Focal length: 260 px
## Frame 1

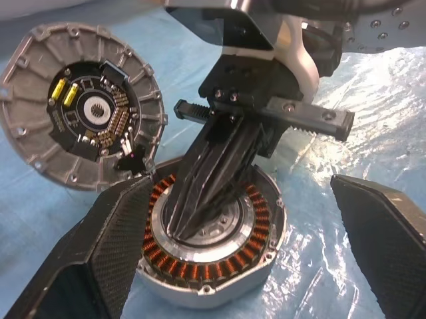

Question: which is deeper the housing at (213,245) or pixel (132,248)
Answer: housing at (213,245)

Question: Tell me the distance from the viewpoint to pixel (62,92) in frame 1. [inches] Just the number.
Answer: 5.3

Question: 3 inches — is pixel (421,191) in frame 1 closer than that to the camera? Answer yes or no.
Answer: no

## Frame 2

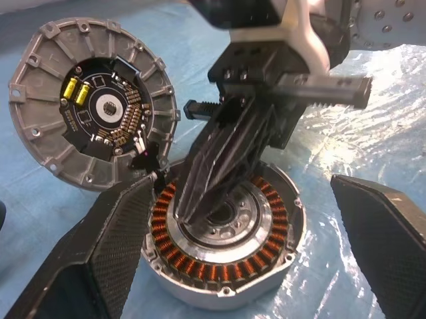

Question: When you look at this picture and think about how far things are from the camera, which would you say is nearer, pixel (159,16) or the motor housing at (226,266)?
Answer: motor housing at (226,266)

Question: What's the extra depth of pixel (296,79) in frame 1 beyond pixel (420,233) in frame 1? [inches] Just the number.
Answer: 3.3

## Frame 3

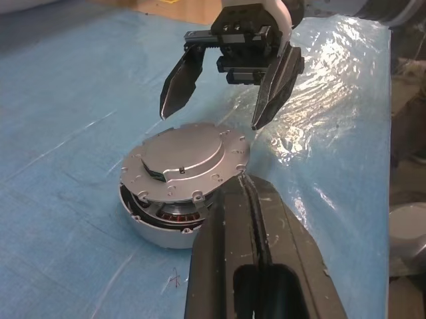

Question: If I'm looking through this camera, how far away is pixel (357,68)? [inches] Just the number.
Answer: 16.5

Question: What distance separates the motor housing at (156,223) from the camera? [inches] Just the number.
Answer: 7.0

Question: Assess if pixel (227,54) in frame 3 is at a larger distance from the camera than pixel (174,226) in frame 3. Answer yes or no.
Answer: yes

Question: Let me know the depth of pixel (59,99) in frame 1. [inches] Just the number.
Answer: 5.3

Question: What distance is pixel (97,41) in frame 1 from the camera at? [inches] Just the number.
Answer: 5.7

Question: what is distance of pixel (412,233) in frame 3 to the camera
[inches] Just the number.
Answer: 12.1

